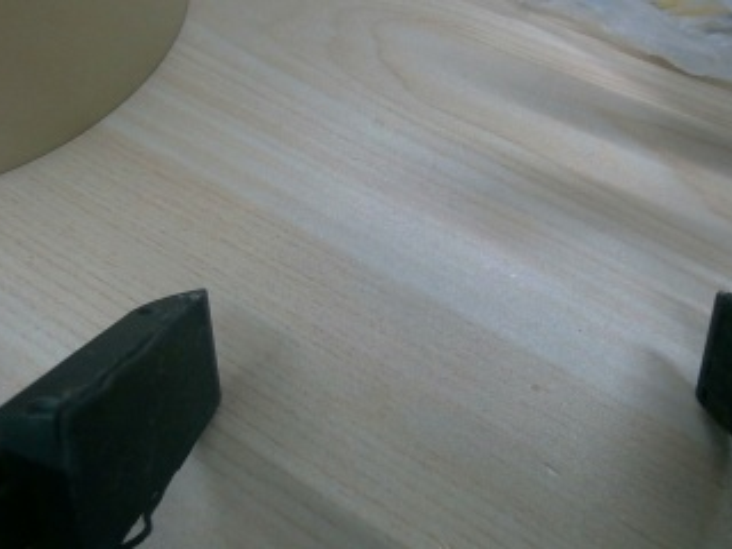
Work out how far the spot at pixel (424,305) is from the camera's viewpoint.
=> 10.6 centimetres
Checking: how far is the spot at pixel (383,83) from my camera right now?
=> 13.6 centimetres
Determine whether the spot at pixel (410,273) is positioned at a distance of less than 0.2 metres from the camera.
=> Yes
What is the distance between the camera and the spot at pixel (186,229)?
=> 11.9 centimetres
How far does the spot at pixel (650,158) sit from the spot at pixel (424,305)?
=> 7.0 centimetres
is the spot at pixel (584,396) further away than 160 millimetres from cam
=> No
